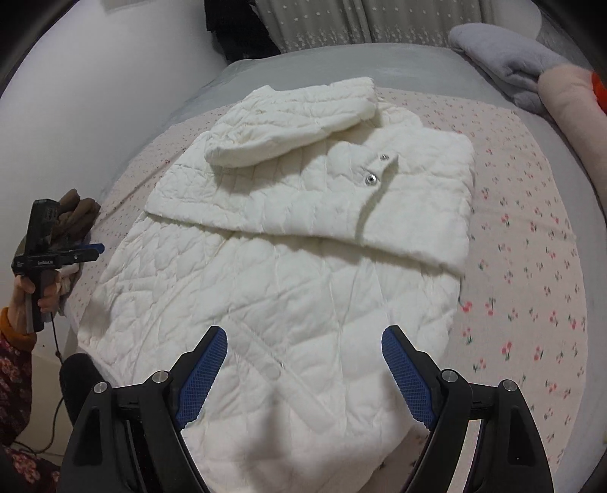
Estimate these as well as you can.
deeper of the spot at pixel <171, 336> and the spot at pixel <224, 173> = the spot at pixel <224, 173>
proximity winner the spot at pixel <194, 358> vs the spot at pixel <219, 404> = the spot at pixel <194, 358>
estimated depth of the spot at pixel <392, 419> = 4.9 inches
